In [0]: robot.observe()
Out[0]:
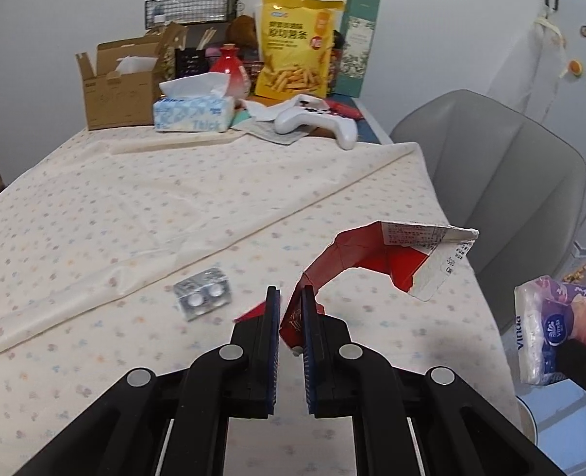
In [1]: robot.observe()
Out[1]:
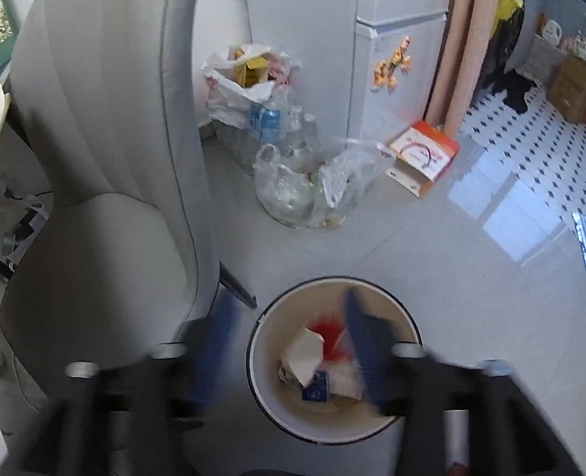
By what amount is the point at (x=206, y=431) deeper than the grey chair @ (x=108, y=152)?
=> 234 mm
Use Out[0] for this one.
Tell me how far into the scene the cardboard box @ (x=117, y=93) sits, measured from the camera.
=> 461 mm
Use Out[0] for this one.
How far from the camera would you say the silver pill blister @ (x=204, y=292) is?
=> 218 mm
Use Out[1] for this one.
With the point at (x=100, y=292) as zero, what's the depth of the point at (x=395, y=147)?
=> 581 mm
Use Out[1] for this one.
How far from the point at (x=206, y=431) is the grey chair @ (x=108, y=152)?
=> 719 mm
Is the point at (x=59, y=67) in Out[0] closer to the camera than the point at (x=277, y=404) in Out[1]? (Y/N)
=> N
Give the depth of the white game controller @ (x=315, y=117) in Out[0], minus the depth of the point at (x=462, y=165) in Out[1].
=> -577 mm
